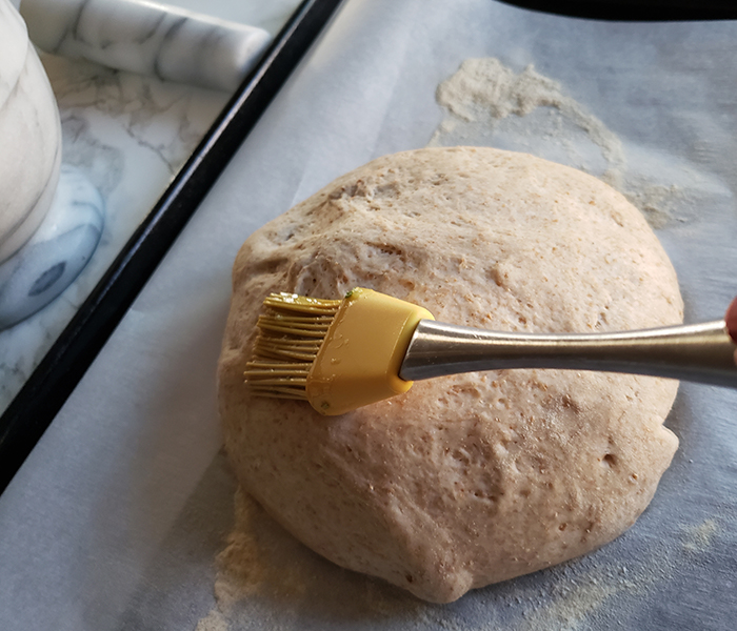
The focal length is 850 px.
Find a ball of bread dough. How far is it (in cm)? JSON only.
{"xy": [469, 428], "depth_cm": 33.2}
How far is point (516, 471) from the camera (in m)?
0.331
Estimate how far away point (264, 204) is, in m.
0.490
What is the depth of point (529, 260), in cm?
36.1
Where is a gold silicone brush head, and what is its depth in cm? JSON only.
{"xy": [332, 349], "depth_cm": 31.5}
